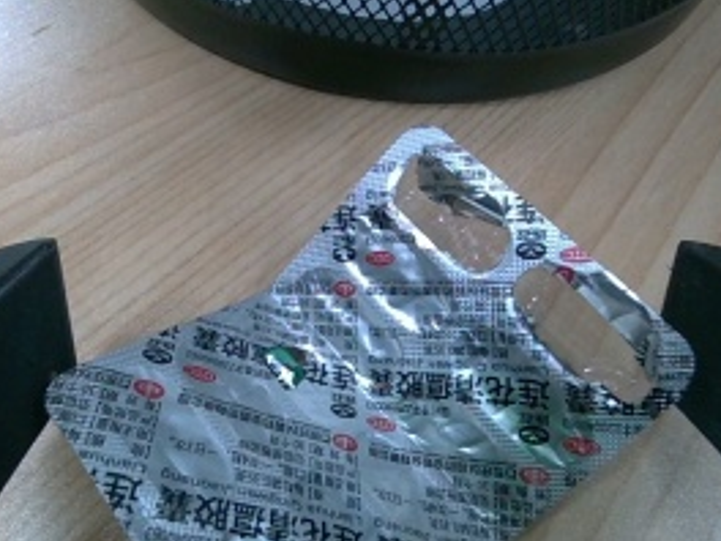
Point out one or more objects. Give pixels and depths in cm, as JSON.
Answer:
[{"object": "blister pack", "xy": [375, 383], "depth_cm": 9.6}, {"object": "wastebasket", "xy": [430, 9], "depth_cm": 12.9}]

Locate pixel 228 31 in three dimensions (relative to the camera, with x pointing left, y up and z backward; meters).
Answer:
(0.030, 0.054, -0.131)

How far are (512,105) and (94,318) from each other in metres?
0.101

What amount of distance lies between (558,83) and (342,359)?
0.087m

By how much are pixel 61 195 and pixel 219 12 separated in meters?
0.053

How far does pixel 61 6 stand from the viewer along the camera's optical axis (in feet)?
0.464

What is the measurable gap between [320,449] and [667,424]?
0.203 ft

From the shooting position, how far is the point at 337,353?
3.85 inches

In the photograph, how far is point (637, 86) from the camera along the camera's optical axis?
0.144m

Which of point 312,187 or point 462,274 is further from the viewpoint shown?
point 312,187

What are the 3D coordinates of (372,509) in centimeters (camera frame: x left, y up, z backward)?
(-0.2, -3.4, -8.4)

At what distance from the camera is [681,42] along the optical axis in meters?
0.153

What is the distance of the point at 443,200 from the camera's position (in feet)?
0.317

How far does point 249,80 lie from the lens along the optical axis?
0.444 feet

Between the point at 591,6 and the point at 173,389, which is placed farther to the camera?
the point at 591,6

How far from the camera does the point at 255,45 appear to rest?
0.131 m

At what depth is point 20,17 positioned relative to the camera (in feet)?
0.455
